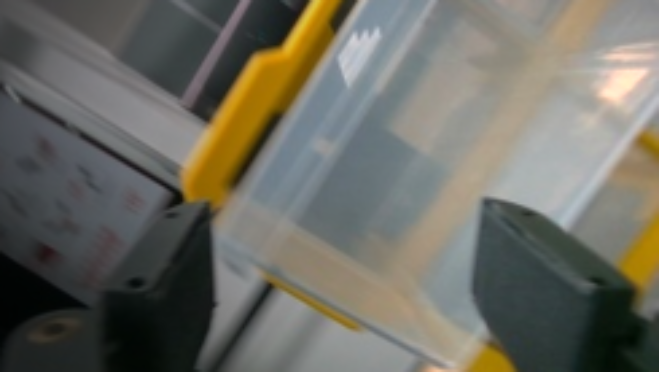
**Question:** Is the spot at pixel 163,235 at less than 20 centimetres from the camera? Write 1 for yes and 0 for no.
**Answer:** 1

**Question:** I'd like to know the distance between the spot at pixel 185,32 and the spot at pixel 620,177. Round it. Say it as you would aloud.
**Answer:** One hundred seventy-six centimetres.

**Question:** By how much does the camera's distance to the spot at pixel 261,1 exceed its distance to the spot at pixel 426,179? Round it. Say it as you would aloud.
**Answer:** One hundred fifty-two centimetres.

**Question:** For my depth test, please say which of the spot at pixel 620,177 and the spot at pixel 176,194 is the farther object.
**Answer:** The spot at pixel 176,194.

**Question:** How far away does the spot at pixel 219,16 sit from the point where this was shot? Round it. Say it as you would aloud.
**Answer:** One hundred eighty-two centimetres.

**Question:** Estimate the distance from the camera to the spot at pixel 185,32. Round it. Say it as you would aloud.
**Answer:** One hundred seventy-seven centimetres.

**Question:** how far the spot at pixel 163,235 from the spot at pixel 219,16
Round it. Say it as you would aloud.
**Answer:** One hundred eighty-nine centimetres.

